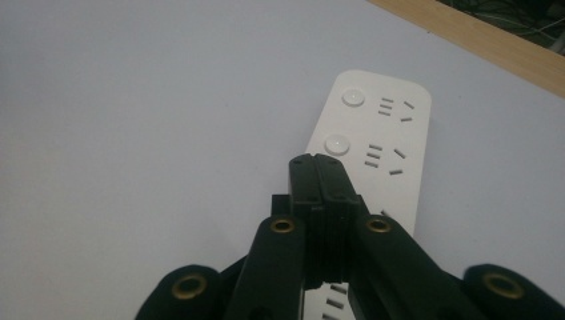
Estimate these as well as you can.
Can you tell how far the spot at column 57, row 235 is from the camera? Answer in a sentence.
Relative to the camera, the spot at column 57, row 235 sits at a depth of 177 mm.
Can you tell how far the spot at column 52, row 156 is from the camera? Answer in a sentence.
Relative to the camera, the spot at column 52, row 156 sits at a depth of 211 mm.
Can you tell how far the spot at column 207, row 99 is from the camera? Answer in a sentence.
Relative to the camera, the spot at column 207, row 99 sits at a depth of 243 mm.
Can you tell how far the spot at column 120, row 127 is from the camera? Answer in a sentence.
Relative to the camera, the spot at column 120, row 127 sits at a depth of 227 mm.
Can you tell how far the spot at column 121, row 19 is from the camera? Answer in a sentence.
Relative to the camera, the spot at column 121, row 19 sits at a depth of 315 mm.
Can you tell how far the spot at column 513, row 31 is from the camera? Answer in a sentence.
Relative to the camera, the spot at column 513, row 31 sits at a depth of 1478 mm.
